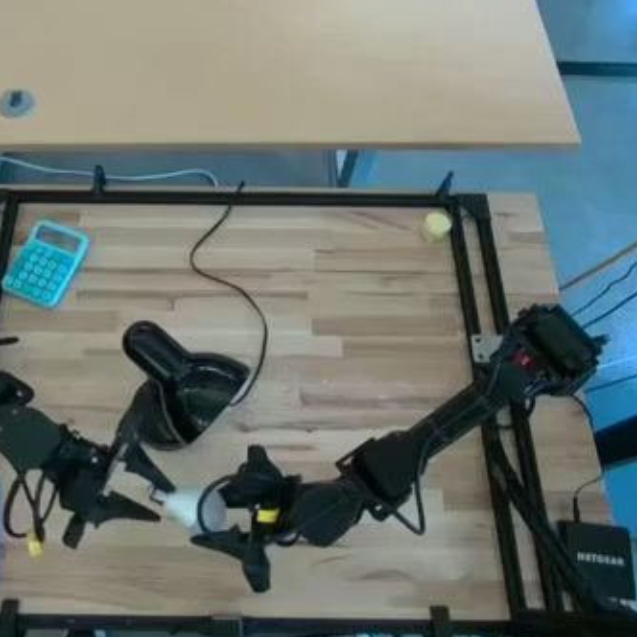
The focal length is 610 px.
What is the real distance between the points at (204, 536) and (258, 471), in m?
0.118
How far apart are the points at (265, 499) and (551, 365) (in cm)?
35.2
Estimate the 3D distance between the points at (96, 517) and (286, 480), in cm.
23.4
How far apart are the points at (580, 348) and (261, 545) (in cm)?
41.5
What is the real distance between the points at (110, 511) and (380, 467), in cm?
32.6
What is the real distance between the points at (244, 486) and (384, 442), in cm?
17.2
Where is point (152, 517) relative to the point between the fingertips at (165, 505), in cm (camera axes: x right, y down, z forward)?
-1.6, 1.3, -0.4
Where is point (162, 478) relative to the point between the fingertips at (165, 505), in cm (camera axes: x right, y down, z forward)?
-0.4, -3.5, -0.5
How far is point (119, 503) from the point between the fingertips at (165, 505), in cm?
5.7
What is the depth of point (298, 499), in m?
0.728
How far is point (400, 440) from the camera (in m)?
0.709
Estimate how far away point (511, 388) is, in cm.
64.6
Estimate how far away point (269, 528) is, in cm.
73.4
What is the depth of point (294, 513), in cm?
71.9
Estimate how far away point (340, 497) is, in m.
0.649
